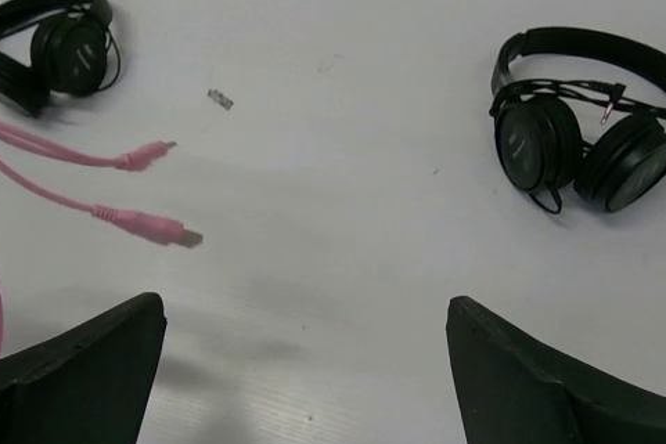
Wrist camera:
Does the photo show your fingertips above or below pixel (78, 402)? Above.
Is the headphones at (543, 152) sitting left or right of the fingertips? Right.
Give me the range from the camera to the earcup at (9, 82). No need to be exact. 0.46 metres.
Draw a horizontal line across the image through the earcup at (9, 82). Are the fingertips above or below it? Below.
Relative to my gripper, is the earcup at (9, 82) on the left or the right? Left.
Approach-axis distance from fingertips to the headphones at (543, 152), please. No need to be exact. 0.20 metres.
